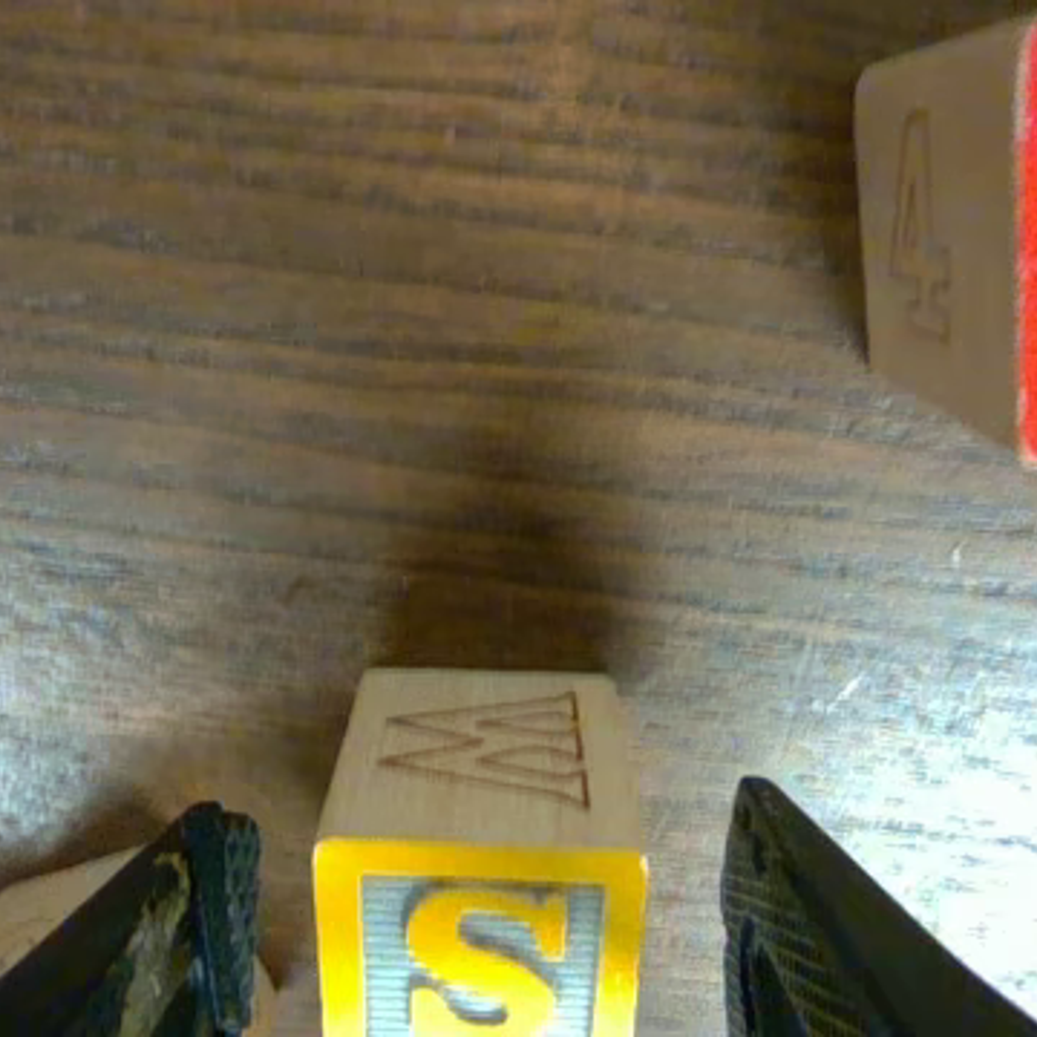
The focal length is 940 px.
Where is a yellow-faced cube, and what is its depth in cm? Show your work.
Pixel: (476, 851)
Edge pixels: (315, 854), (640, 854)
Size in pixels = 640 - 315 = 325 px
Real size ~ 2.8 cm
Distance from the camera = focal length * real size / size in pixels = 940 * 2.8 / 325 = 8.1 cm
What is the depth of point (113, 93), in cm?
9.2
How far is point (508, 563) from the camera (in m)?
0.106
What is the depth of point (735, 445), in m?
0.101
